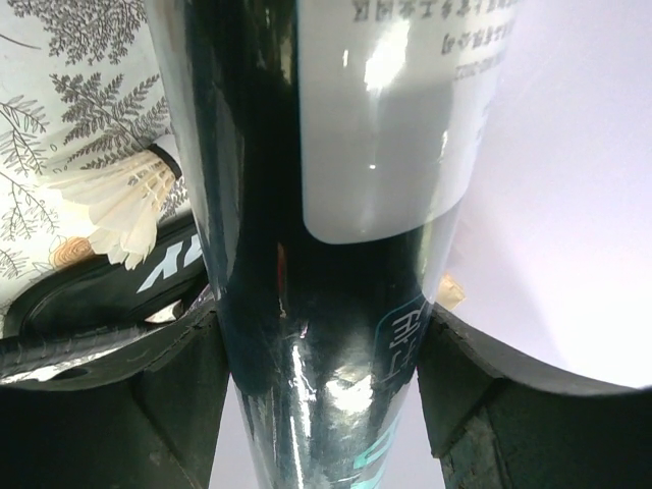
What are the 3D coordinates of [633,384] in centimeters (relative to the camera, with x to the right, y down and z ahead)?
(58.1, 25.9, 74.6)

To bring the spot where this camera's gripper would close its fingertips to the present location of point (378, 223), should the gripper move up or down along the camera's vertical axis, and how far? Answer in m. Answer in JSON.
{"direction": "up", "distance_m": 0.024}

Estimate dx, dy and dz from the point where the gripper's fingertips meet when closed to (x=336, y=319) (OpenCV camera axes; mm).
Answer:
(4, -5, -67)

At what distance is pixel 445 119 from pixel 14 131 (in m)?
0.208

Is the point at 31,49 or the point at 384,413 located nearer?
the point at 384,413

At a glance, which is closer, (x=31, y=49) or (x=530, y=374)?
(x=530, y=374)

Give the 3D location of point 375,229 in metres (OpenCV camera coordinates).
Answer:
(0.008, -0.003, 0.070)

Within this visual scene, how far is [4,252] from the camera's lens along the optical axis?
0.231m

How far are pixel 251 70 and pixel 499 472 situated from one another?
3.12 inches

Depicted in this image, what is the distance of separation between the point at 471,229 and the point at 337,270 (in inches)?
32.03

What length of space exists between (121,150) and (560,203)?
0.649 metres

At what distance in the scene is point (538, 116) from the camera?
593mm

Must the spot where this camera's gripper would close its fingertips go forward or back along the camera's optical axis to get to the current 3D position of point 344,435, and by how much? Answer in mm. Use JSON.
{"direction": "back", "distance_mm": 33}

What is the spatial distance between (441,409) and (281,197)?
74 mm

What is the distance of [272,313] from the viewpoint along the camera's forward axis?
0.272 feet

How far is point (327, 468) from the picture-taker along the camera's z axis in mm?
130

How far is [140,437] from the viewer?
0.070 meters

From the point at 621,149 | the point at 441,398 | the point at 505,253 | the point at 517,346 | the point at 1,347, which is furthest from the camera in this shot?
the point at 517,346

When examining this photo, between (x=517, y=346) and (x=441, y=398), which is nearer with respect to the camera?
(x=441, y=398)

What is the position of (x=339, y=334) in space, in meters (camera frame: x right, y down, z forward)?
(0.003, 0.019, 0.086)

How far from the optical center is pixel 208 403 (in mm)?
109

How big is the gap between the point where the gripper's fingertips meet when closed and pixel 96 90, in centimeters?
15.9

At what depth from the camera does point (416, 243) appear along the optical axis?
0.076 m

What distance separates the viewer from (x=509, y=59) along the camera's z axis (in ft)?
1.895

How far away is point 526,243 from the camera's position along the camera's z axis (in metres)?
0.743

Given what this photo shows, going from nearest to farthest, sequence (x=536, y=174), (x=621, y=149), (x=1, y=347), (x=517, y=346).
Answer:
(x=1, y=347) < (x=621, y=149) < (x=536, y=174) < (x=517, y=346)

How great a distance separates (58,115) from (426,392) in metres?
0.209
